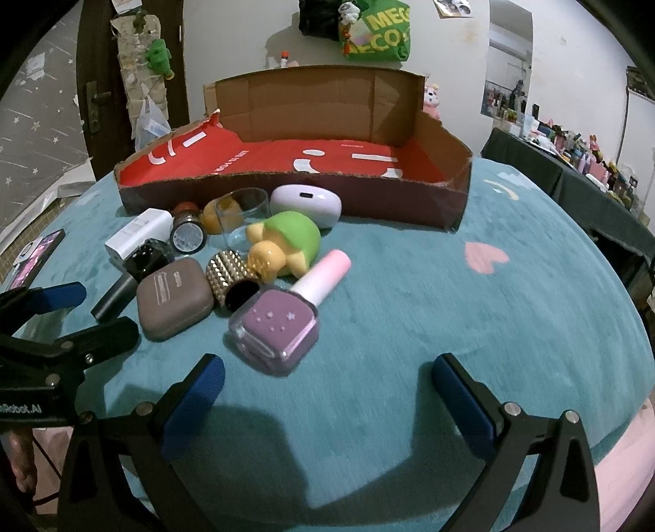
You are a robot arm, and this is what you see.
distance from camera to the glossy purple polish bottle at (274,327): 4 in
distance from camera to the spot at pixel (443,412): 4 in
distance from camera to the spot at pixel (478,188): 11 in
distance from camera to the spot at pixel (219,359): 4 in
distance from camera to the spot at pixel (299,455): 3 in
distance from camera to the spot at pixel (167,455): 2 in
